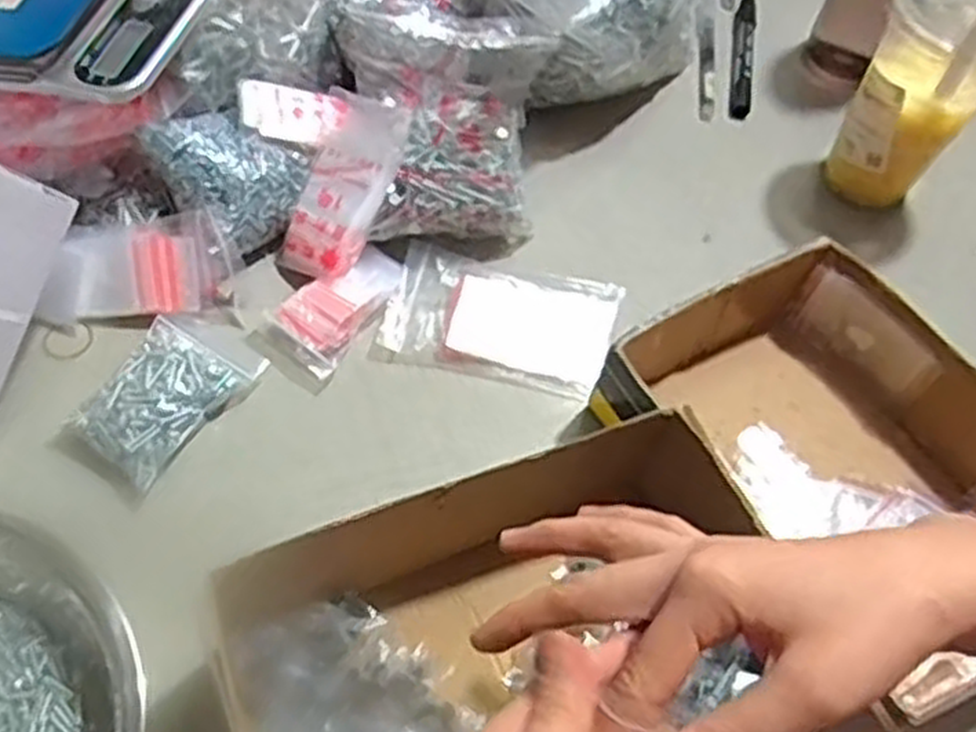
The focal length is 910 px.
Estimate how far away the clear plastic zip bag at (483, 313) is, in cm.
63.1
